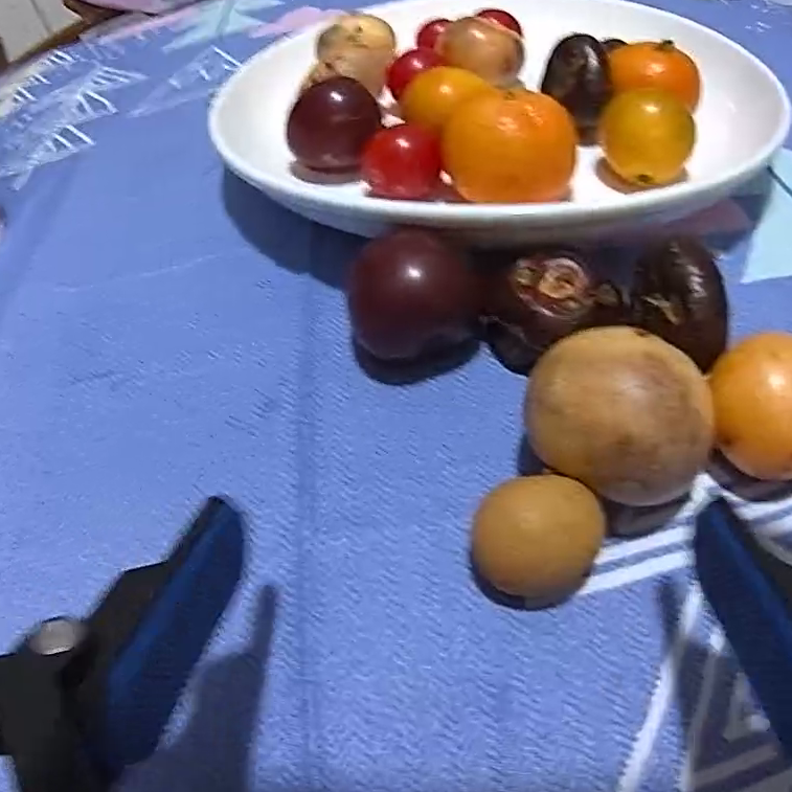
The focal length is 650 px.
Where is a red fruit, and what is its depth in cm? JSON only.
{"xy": [403, 159], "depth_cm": 21.9}
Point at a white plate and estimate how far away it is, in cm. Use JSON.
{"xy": [740, 112], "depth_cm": 26.5}
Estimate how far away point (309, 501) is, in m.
0.158
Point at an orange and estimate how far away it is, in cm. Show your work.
Position in the image: (507, 145)
Endpoints: (442, 145), (575, 145)
Size in pixels = 575 − 442 = 133 px
True size ≈ 4.5 cm
Depth = focal length × true size / size in pixels = 650 × 4.5 / 133 = 22.0 cm
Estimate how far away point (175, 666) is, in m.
0.074
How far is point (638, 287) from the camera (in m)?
0.170
